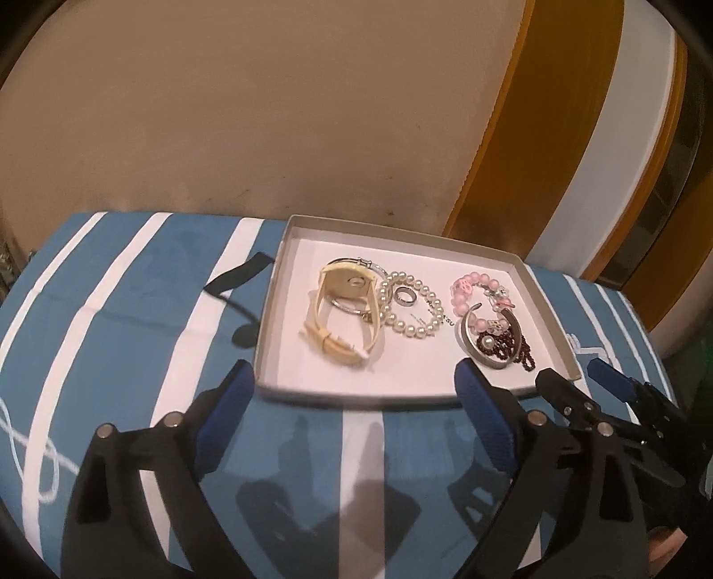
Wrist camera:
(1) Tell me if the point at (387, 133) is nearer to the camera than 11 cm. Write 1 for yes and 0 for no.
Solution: 0
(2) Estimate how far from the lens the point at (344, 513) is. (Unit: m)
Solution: 0.125 m.
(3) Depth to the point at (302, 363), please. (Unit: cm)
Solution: 19.4 cm.
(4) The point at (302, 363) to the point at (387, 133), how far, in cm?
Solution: 26.3 cm.
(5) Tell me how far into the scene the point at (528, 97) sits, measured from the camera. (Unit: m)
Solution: 0.212 m.
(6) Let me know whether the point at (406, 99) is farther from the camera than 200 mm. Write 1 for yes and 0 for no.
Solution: 1
